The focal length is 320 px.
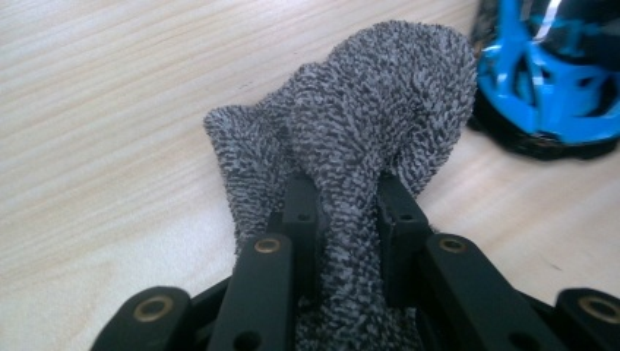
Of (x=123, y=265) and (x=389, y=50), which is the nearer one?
(x=389, y=50)

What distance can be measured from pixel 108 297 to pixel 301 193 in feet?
0.31

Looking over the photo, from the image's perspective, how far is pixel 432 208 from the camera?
129 millimetres

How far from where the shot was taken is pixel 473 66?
3.56 inches

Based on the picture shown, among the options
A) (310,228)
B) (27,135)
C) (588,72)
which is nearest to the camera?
(310,228)

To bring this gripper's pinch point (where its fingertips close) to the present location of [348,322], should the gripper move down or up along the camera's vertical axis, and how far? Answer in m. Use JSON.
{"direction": "down", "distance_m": 0.026}

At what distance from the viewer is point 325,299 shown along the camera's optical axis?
75 mm

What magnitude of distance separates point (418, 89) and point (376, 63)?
14 mm

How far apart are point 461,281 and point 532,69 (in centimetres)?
10.6

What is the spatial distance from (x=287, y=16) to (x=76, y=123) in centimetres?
11.2

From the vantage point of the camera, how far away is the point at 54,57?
0.16m

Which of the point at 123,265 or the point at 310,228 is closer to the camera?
the point at 310,228

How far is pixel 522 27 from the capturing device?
0.12m

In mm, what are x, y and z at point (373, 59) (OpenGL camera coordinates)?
(17, 32, -87)

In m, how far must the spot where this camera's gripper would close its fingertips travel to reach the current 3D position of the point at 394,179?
0.03

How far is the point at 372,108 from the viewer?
0.09 metres

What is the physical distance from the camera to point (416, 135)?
9.2 centimetres

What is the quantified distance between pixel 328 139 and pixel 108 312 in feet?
0.36

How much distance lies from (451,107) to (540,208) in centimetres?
7.4

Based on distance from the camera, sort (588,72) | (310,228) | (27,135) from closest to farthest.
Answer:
(310,228)
(588,72)
(27,135)

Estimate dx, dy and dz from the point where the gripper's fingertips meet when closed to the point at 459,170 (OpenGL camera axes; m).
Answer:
(0.054, 0.010, -0.020)

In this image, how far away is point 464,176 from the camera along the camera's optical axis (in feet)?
0.44

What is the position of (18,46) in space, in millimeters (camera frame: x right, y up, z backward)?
(-146, 65, -158)

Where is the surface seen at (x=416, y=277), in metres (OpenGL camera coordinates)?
(0.024, -0.024, -0.073)

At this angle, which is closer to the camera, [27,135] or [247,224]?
[247,224]

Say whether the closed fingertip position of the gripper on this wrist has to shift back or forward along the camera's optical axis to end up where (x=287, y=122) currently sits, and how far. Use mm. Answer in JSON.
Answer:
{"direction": "back", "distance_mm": 21}

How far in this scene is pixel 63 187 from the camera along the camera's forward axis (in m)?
0.14
